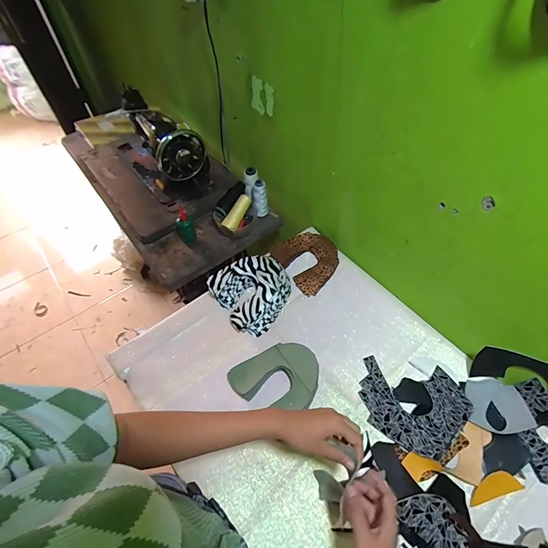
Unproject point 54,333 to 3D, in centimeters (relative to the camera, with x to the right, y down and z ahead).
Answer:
(-102.5, 28.1, 152.2)

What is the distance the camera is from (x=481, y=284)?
590 millimetres

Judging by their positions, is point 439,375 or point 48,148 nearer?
point 439,375

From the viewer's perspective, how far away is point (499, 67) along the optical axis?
1.311ft

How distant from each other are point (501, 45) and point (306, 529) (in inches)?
29.17

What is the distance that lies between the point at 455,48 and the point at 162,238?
0.765 meters

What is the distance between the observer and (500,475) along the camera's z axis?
564 mm

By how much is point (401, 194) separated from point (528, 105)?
0.254 m

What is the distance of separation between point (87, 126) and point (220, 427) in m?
1.204

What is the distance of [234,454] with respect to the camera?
0.601 metres

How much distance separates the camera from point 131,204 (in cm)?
97.5

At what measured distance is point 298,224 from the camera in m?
1.043

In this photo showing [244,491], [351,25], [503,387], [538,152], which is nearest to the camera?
[538,152]

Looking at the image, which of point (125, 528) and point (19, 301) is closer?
point (125, 528)

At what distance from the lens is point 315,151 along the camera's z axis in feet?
2.595

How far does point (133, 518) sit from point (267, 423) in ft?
0.804

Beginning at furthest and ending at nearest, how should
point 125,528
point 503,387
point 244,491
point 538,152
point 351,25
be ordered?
point 503,387 > point 244,491 > point 351,25 > point 538,152 > point 125,528

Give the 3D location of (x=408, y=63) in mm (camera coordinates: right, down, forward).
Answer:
(199, -312, 483)

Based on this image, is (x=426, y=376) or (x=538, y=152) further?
(x=426, y=376)

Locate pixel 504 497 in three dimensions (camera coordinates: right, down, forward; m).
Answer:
(0.403, 0.390, 0.569)

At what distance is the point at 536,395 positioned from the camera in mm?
608

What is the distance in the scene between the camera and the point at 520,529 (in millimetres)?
534

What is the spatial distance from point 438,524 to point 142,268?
5.227 ft
